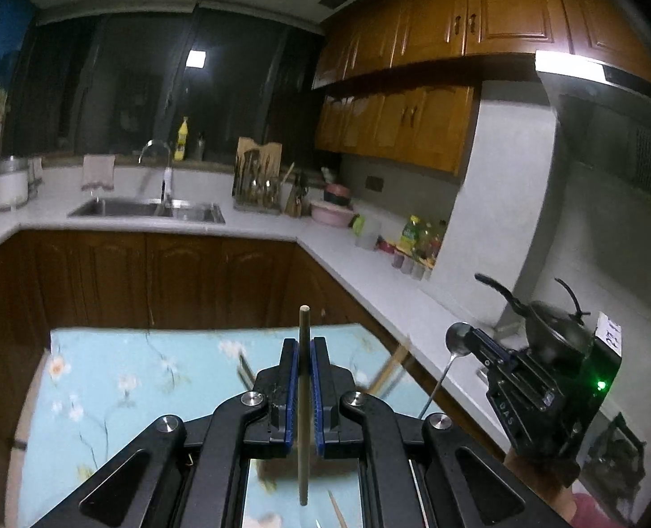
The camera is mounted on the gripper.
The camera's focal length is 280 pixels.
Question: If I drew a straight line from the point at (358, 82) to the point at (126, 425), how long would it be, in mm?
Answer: 1688 mm

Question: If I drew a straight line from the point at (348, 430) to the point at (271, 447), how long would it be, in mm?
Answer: 23 mm

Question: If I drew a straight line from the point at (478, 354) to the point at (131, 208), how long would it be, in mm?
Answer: 1568 mm

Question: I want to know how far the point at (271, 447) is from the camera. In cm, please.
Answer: 6.1 cm

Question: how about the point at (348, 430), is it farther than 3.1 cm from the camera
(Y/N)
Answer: Y

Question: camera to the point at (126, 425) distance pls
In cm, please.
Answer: 29.0 cm

